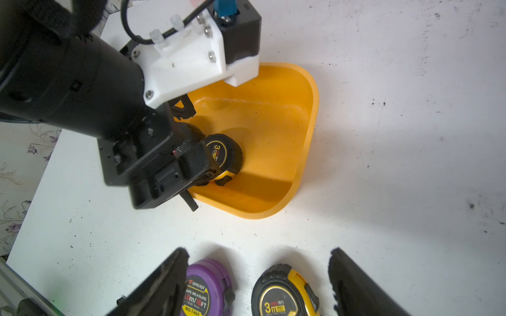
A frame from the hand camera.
gripper to the purple tape measure at column 204, row 287 move?? left right up down fwd back
Reply in plain English. -> I can touch the purple tape measure at column 204, row 287 with my fingertips by moving 57 mm to the left, 123 mm down and 54 mm forward.
